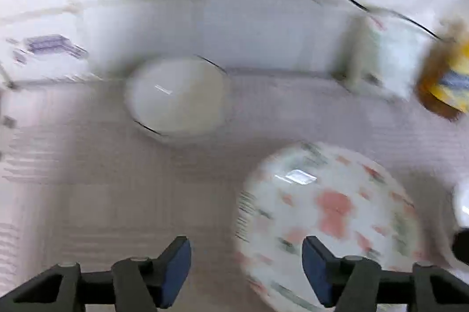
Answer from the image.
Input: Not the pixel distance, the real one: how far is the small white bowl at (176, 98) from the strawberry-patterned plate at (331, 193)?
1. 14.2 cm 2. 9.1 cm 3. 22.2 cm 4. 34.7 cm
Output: 3. 22.2 cm
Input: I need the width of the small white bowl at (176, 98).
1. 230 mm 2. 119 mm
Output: 2. 119 mm
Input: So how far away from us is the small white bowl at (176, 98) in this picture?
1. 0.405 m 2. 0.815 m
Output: 1. 0.405 m
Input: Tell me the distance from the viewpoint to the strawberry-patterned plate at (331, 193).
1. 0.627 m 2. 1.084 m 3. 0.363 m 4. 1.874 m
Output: 3. 0.363 m
